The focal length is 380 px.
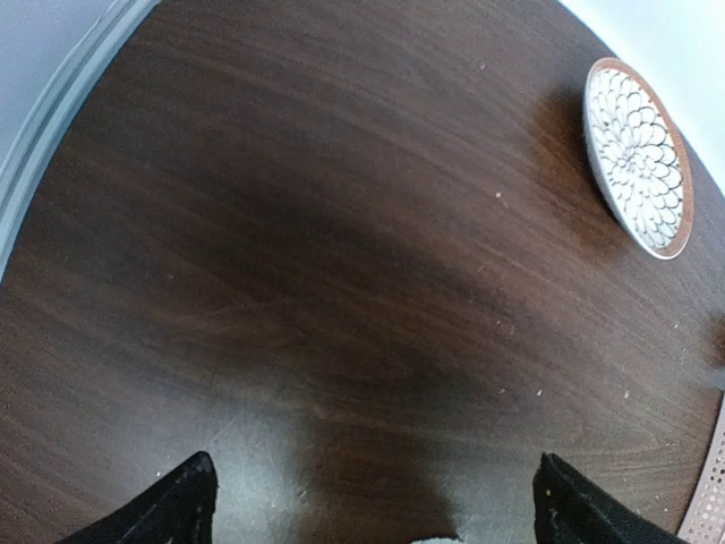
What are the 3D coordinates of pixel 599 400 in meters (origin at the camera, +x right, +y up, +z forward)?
(0.210, -0.108, 0.299)

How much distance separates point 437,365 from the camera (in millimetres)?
238

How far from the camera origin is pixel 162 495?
0.217 feet

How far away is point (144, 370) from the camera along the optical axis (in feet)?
0.580

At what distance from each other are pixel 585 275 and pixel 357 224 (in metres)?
0.206

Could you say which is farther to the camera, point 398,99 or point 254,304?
point 398,99

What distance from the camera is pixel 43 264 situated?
6.17 inches

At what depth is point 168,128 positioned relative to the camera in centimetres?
18.5

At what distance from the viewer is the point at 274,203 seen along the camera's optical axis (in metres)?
0.206

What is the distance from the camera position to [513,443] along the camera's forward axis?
10.22 inches

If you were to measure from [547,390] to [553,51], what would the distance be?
31.8 centimetres

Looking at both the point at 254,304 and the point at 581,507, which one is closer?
the point at 581,507

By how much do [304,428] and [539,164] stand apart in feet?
0.857

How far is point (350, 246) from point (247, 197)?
65 millimetres

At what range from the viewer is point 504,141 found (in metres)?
0.267

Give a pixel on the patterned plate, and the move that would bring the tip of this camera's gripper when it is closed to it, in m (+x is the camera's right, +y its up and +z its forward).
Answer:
(637,155), offset (0.282, 0.189, 0.232)

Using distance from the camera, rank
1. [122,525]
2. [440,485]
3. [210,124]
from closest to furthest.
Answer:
1. [122,525]
2. [210,124]
3. [440,485]

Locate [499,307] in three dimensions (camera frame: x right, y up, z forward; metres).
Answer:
(0.088, -0.017, 0.257)
